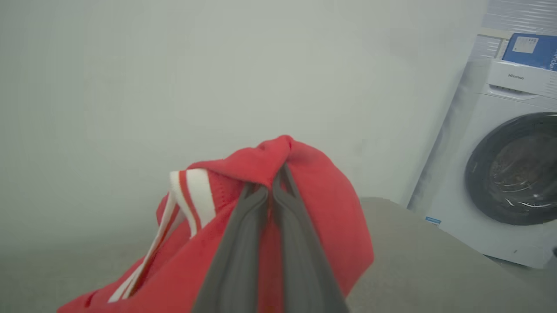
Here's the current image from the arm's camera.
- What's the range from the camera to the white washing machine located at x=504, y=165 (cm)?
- approximately 71 cm
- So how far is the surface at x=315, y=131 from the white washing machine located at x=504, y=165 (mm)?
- approximately 697 mm
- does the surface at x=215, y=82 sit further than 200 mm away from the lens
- yes
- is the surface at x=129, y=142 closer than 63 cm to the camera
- yes
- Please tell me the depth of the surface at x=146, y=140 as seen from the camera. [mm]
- approximately 447 mm
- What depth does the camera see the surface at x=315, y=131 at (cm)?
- approximately 65 cm
